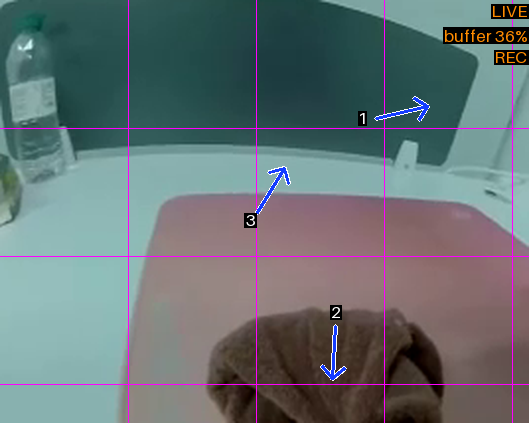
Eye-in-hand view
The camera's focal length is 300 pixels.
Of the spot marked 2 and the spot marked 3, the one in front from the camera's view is the spot marked 2.
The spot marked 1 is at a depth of 520 mm.
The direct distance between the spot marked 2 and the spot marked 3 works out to 407 mm.
